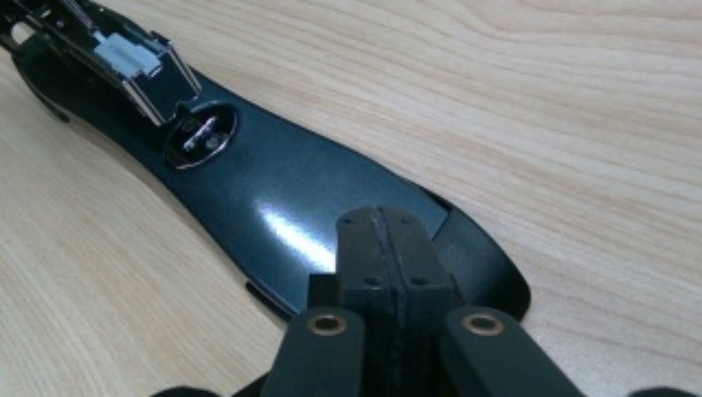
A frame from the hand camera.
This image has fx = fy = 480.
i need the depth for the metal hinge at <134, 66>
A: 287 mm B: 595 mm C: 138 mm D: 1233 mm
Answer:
C
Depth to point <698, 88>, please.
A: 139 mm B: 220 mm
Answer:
A
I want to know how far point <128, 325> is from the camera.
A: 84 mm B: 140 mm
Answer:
B
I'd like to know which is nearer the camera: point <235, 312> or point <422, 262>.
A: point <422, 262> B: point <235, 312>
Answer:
A
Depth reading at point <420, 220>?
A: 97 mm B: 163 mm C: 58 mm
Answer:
A
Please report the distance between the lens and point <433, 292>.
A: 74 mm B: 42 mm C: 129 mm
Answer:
A
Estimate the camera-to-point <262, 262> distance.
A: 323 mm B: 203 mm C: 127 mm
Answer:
C
